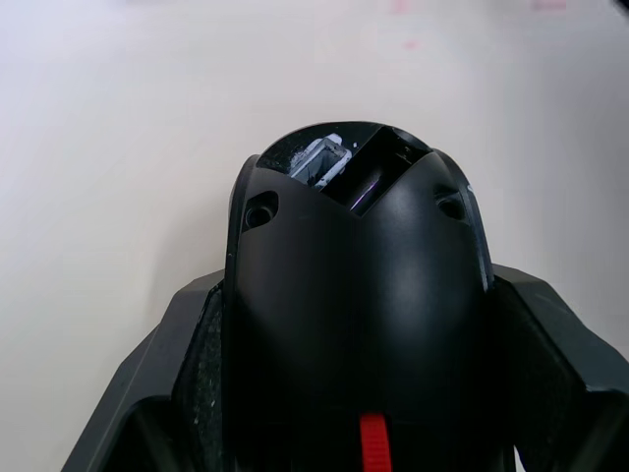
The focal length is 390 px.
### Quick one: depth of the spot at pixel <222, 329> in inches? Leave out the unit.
3.0

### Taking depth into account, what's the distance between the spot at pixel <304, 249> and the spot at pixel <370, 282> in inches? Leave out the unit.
0.6

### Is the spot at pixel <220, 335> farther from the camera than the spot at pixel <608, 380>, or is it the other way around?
spot at pixel <220, 335>

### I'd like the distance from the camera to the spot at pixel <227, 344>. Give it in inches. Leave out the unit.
2.9

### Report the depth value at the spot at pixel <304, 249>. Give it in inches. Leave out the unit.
3.0

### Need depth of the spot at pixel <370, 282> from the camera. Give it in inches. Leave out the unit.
2.9

